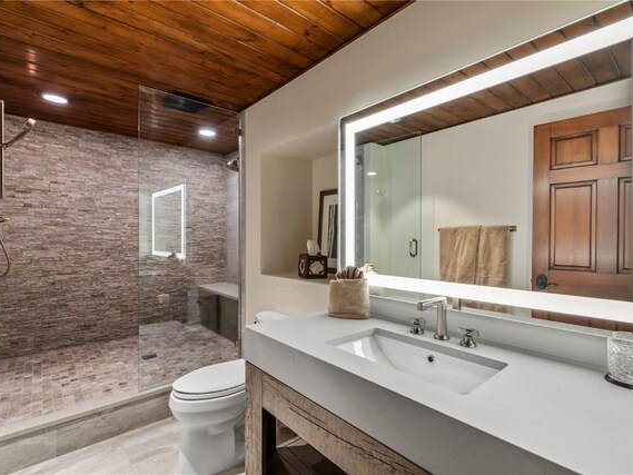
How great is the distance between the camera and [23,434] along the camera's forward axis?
5.98 ft

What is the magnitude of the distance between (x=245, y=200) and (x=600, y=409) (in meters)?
2.38

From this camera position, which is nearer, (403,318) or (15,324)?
(403,318)

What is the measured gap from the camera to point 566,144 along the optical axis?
3.31 ft

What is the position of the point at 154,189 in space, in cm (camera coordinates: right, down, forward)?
(-118, -35, 240)

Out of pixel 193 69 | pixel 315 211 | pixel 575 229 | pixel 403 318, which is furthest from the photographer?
pixel 315 211

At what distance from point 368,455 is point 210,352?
7.13ft

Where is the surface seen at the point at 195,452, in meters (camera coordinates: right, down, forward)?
(-0.63, 1.11, 1.69)

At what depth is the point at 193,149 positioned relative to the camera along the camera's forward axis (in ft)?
8.71

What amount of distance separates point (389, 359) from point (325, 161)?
5.34 feet

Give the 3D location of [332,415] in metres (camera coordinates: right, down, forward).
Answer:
(0.04, 0.50, 0.90)

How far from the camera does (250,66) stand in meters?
2.01

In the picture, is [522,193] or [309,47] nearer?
[522,193]

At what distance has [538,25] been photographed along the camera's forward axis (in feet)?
3.37

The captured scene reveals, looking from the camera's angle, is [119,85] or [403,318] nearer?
[403,318]

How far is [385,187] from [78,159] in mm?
3269

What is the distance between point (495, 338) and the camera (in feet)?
3.67

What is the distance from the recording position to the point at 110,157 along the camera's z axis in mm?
3516

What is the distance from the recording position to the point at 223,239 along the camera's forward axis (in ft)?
9.03

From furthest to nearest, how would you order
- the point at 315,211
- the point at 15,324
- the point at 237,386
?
1. the point at 15,324
2. the point at 315,211
3. the point at 237,386

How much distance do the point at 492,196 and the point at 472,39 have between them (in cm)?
59

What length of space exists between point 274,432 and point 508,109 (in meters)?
1.49

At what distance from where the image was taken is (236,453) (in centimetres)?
183
